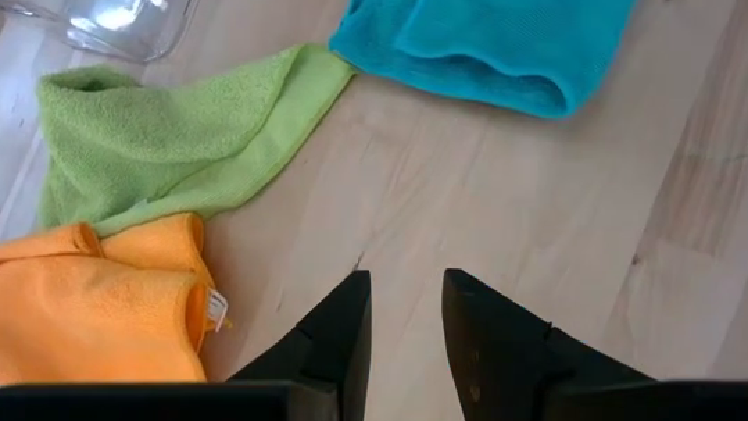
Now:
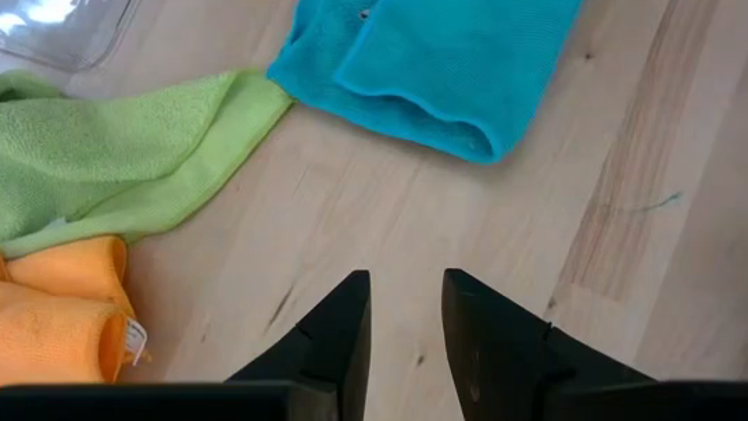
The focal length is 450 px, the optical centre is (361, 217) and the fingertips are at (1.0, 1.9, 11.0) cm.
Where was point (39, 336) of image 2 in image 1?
[133, 305]
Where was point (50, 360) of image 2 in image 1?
[144, 327]
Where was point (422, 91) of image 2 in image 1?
[487, 47]
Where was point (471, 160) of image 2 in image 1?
[543, 116]
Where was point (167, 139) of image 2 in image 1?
[235, 118]
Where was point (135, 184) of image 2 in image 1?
[208, 163]
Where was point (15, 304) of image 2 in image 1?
[110, 277]
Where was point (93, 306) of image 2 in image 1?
[177, 277]
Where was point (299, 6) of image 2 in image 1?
out of view
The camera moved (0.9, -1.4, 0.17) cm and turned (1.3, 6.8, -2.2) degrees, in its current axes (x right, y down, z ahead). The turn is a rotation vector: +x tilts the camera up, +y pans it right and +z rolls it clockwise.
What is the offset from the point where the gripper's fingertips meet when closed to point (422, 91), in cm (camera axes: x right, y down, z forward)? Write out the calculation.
Same point in image 1: (487, 47)
Lens distortion: small
Corrected for the turn = (487, 47) rotated by (-1.3, -6.8, 2.2) degrees = (436, 67)
Disparity in y = 67 − 91 = -24 px
Pixels from centre = 67 − 217 = -150 px
Depth = (focal length × move down − pixels from centre × move ahead) / disparity = (450 × (-1.4) − (-150) × 0.17) / (-24) = (-630 − (-25.5)) / (-24) = -604.5 / (-24) = 25.2 cm
Right of the camera = (x − centre x) × depth / focal length = (422 − 361) × 25.2 / 450 = 3.4 cm
Down from the camera = (y − centre y) × depth / focal length = (91 − 217) × 25.2 / 450 = -7.1 cm
From the fingertips = (right, down, depth) − fingertips = (3.4, -7.1, 25.2) − (1.0, 1.9, 11.0) = (2.4, -9.0, 14.2) cm
Between the fingers? no
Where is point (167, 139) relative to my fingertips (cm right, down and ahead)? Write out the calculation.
Same point in image 1: (235, 118)
Lens distortion: small
Corrected for the turn = (235, 118) rotated by (-1.3, -6.8, 2.2) degrees = (180, 119)
Disparity in y = 119 − 139 = -20 px
Pixels from centre = 119 − 217 = -98 px
Depth = (focal length × move down − pixels from centre × move ahead) / disparity = (450 × (-1.4) − (-98) × 0.17) / (-20) = (-630 − (-16.66)) / (-20) = -613.34 / (-20) = 30.7 cm
Right of the camera = (x − centre x) × depth / focal length = (167 − 361) × 30.7 / 450 = -13.2 cm
Down from the camera = (y − centre y) × depth / focal length = (139 − 217) × 30.7 / 450 = -5.3 cm
From the fingertips = (right, down, depth) − fingertips = (-13.2, -5.3, 30.7) − (1.0, 1.9, 11.0) = (-14.2, -7.2, 19.7) cm
Between the fingers? no
